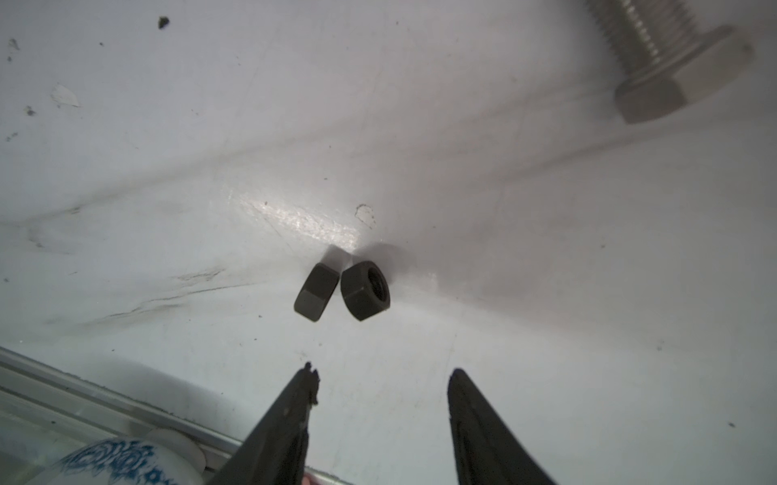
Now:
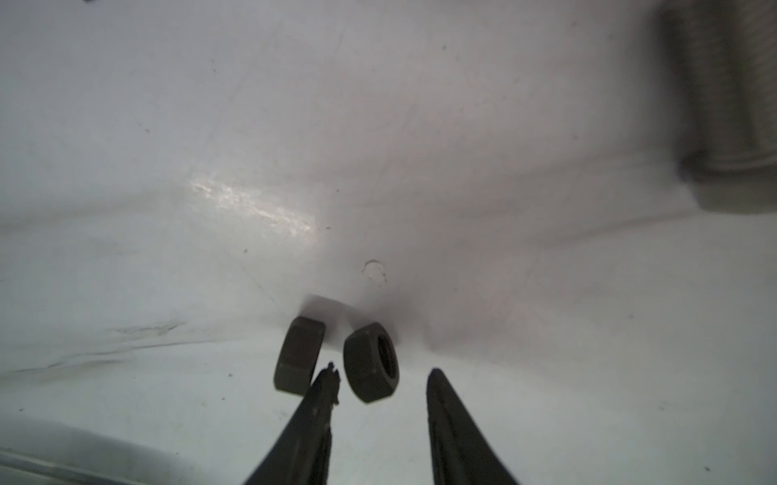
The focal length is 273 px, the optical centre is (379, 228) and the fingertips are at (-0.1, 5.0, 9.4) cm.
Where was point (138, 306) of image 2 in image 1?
[191, 256]
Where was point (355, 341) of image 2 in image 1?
[348, 271]
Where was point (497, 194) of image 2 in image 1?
[456, 137]
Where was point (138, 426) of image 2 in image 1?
[193, 366]
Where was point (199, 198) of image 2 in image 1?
[233, 163]
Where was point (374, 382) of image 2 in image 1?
[364, 299]
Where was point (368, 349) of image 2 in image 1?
[359, 275]
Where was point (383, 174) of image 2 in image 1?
[363, 130]
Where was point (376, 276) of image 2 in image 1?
[366, 218]
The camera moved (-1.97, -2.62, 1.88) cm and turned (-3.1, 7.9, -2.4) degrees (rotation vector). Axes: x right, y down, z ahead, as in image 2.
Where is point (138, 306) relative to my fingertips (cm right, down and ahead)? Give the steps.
Same point in image 1: (191, 256)
Lens distortion: small
Without the rotation = (191, 256) rotated by (3.1, -7.9, 2.4) degrees = (129, 234)
Parallax in y = 234 - 306 = -72 px
Pixels from centre = 234 - 228 = 6 px
Depth = (focal length * move down - pixels from centre * move ahead) / parallax = (273 * (-2.62) - 6 * 1.88) / (-72) = (-715.26 - 11.28) / (-72) = -726.54 / (-72) = 10.1 cm
Right of the camera ≈ -8.9 cm
Down from the camera ≈ 2.7 cm
Offset = (right, down, depth) - fingertips = (-8.9, 2.7, 10.1) - (-0.1, 5.0, 9.4) = (-8.8, -2.3, 0.7) cm
Between the fingers? no
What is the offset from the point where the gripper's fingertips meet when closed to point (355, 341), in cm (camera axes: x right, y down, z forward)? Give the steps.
Same point in image 1: (348, 271)
Lens distortion: small
Without the rotation = (348, 271) rotated by (3.1, -7.9, 2.4) degrees = (308, 255)
Parallax in y = 255 - 341 = -86 px
Pixels from centre = 255 - 228 = 27 px
Depth = (focal length * move down - pixels from centre * move ahead) / parallax = (273 * (-2.62) - 27 * 1.88) / (-86) = (-715.26 - 50.76) / (-86) = -766.02 / (-86) = 8.9 cm
Right of the camera ≈ -0.8 cm
Down from the camera ≈ 3.5 cm
Offset = (right, down, depth) - fingertips = (-0.8, 3.5, 8.9) - (-0.1, 5.0, 9.4) = (-0.7, -1.5, -0.5) cm
Between the fingers? maybe
